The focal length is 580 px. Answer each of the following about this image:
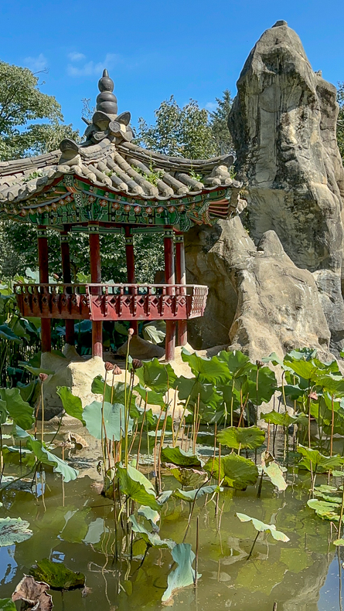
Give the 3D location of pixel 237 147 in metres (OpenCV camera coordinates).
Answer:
(1.30, -3.12, 11.46)

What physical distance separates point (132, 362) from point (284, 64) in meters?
8.01

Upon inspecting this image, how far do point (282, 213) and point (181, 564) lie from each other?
28.3ft

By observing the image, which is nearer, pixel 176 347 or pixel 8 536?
pixel 8 536

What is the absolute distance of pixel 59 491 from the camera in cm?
487

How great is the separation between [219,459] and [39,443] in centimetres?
118

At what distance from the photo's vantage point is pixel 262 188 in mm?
10708

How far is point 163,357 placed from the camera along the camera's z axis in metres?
8.64

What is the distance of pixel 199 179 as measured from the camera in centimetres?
775

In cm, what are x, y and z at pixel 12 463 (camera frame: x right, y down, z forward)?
(-151, 149, 554)

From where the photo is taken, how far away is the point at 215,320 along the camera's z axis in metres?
9.88

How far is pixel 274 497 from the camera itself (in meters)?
4.77

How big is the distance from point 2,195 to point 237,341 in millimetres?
3727

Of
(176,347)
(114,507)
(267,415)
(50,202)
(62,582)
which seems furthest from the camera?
(176,347)

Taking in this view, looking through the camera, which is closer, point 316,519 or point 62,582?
point 62,582

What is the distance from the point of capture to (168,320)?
8099 mm

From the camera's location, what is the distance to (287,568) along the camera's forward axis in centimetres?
361

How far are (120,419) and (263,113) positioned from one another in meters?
8.52

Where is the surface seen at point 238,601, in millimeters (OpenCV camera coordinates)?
(357, 1591, 3205)

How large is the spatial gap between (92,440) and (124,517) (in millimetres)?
2980

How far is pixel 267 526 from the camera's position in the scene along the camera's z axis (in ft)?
11.0

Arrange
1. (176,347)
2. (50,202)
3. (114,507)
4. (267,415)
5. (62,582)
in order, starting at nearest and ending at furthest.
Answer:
1. (62,582)
2. (114,507)
3. (267,415)
4. (50,202)
5. (176,347)

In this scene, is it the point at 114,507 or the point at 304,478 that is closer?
the point at 114,507
